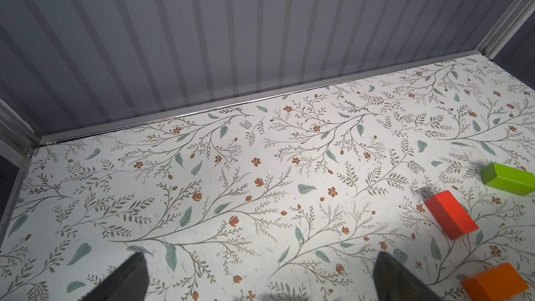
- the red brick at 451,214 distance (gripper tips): 38.5 cm.
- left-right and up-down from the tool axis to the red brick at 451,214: 28.7 cm to the right, 17.0 cm down.
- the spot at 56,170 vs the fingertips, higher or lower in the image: Higher.
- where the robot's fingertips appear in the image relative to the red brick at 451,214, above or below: Below.
